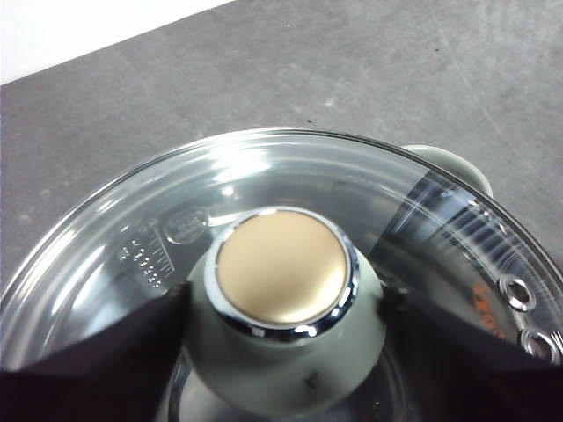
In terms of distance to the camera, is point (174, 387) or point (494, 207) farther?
point (494, 207)

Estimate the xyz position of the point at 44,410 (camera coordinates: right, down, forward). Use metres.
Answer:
(-0.038, 0.031, 0.062)

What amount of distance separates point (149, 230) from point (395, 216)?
0.432 feet

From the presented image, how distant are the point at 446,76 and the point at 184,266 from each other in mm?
421

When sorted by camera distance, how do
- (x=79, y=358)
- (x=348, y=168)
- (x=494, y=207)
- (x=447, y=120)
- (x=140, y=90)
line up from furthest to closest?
1. (x=140, y=90)
2. (x=447, y=120)
3. (x=348, y=168)
4. (x=494, y=207)
5. (x=79, y=358)

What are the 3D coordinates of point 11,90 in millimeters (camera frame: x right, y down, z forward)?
(-341, -149, 494)

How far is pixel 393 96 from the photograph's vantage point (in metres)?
0.469

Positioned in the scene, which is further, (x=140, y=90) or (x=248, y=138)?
(x=140, y=90)

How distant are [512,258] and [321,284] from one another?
0.390 feet

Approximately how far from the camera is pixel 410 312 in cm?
10.6

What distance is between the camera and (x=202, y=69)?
20.08 inches

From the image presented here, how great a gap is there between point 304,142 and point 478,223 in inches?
4.11

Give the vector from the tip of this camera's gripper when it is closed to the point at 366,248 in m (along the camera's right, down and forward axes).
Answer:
(0.044, -0.006, 0.093)

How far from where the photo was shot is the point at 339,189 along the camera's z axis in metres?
0.229

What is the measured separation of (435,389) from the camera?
95 mm

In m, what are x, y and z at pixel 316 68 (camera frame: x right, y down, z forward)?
(0.036, -0.182, 0.506)

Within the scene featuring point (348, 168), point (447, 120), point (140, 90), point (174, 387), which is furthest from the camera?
point (140, 90)

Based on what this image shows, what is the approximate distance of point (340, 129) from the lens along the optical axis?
1.429 ft

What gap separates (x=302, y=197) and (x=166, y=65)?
1.234 ft

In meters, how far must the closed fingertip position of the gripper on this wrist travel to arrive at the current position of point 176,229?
0.103

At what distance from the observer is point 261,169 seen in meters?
0.232

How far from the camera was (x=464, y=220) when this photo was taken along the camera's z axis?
203mm

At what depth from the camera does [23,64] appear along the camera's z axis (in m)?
0.501

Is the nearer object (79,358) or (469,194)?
(79,358)

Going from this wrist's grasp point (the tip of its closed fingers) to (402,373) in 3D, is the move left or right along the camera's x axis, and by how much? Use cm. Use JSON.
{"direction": "right", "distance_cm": 3.3}

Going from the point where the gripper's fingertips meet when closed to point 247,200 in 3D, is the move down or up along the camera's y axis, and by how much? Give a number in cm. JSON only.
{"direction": "up", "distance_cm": 3.3}

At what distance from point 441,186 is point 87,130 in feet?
1.272
